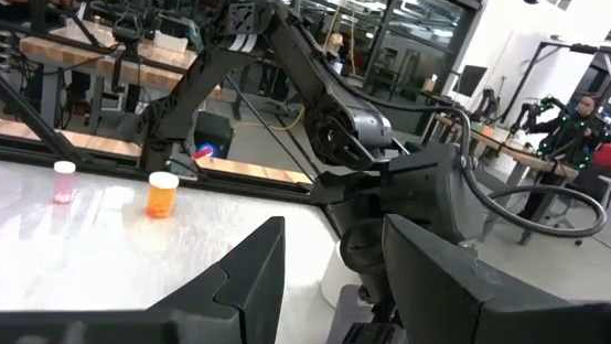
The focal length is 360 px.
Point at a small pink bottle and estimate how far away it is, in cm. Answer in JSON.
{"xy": [65, 168], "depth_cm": 53.5}
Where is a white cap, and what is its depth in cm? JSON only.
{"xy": [163, 180], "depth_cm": 58.5}
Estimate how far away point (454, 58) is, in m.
5.450
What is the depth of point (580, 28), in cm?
491.1
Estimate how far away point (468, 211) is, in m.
0.274
